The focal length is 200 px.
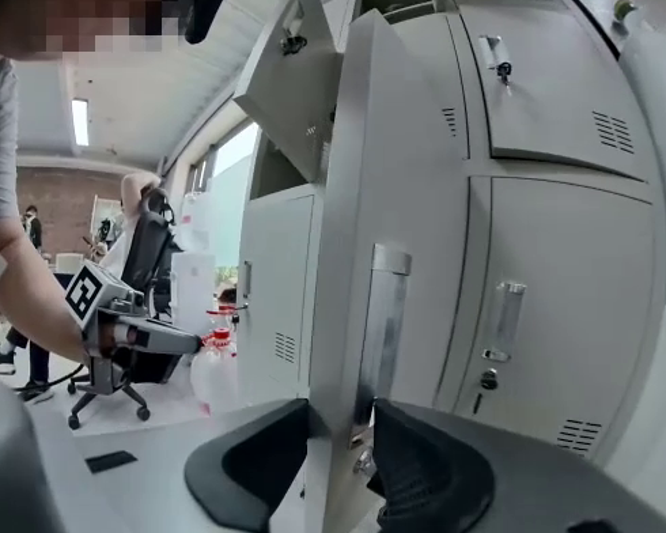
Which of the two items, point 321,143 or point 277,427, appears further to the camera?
point 321,143

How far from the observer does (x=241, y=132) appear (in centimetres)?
239.2

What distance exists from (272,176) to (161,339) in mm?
588

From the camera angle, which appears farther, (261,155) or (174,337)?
(261,155)

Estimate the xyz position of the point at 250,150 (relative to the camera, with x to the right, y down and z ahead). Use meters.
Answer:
(-0.924, -1.338, 2.172)

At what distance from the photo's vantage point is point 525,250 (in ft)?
0.692

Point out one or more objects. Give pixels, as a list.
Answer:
- handle (382, 316)

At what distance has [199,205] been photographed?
1443 mm

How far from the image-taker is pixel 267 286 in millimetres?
506

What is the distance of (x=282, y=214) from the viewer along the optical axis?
492 millimetres

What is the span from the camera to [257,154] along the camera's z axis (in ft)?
1.952

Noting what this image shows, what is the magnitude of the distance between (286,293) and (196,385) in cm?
60.4

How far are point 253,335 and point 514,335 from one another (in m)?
0.576

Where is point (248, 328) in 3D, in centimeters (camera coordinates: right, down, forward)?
(-24.6, 17.2, 54.9)

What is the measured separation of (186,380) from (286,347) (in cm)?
120.3

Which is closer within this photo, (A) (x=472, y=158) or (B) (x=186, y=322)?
(A) (x=472, y=158)

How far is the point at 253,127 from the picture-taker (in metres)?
2.218

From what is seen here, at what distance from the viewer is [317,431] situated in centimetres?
8.3
